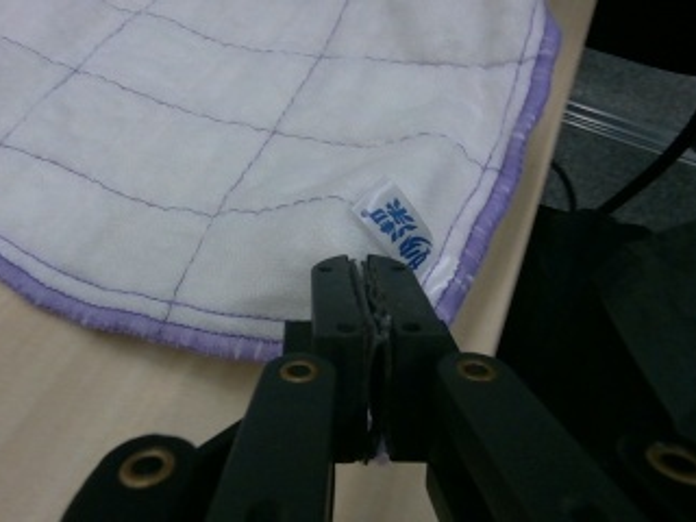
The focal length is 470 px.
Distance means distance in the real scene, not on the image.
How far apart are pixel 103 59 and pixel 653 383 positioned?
11.06 inches

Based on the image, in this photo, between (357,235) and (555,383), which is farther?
(555,383)

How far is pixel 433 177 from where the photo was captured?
156 mm

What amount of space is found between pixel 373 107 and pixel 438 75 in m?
0.031

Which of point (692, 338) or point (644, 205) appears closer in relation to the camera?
point (692, 338)

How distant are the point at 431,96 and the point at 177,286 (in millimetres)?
121

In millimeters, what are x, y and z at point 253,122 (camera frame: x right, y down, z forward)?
(-37, -54, 183)

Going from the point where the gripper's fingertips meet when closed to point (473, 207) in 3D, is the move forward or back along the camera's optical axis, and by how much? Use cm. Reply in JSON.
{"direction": "forward", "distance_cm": 3.8}

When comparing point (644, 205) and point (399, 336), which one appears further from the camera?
point (644, 205)

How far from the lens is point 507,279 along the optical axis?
0.160m

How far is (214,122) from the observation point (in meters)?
0.180

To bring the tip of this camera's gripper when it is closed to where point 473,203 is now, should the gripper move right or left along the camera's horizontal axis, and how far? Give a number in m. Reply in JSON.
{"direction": "right", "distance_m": 0.037}

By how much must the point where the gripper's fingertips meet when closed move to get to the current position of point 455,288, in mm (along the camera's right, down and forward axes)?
(25, 0, 12)

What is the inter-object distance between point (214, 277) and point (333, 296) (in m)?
0.068

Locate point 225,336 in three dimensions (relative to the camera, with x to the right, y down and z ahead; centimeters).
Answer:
(-3.5, 2.2, 13.4)

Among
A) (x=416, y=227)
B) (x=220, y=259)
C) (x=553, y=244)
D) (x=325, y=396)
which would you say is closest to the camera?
(x=325, y=396)

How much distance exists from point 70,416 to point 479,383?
0.108 m

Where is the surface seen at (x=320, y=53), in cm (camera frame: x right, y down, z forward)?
(-1.2, -9.3, 21.1)

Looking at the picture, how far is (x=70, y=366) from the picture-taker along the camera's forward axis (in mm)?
126

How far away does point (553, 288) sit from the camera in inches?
10.66

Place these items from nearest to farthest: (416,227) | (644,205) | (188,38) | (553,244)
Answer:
(416,227)
(188,38)
(553,244)
(644,205)

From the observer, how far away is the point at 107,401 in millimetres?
123

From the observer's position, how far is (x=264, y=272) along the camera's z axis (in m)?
0.134

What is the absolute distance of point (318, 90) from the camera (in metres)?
0.197

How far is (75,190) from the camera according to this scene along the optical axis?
156 mm

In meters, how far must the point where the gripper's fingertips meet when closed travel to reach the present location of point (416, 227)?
0.025

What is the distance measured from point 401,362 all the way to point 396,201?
57 millimetres
